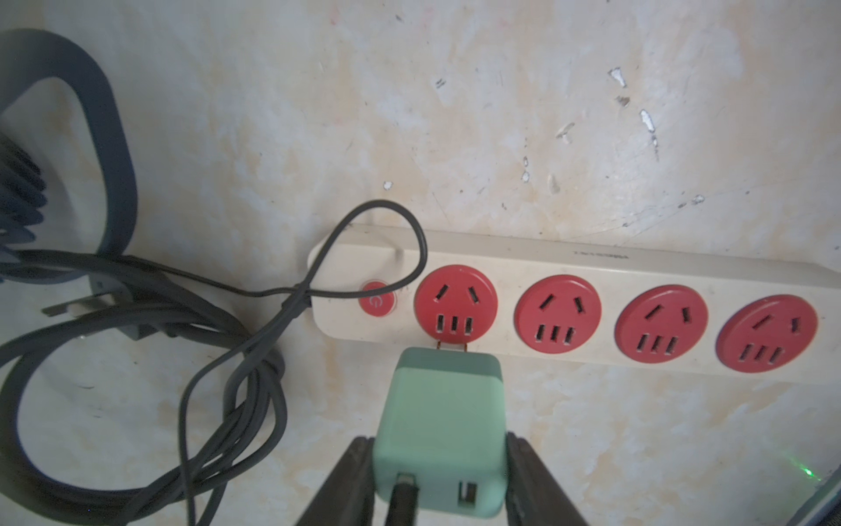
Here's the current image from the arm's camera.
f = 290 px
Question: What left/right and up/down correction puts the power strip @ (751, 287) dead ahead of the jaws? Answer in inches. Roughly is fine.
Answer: Right by 5 in, then up by 1 in

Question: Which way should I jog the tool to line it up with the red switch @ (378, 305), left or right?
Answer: Left

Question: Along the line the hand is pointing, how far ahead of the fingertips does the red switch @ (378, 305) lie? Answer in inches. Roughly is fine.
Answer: 2 in

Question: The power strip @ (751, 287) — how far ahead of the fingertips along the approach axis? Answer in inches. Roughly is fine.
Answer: 2 in

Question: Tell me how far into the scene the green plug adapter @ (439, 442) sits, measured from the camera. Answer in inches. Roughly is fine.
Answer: 3 in

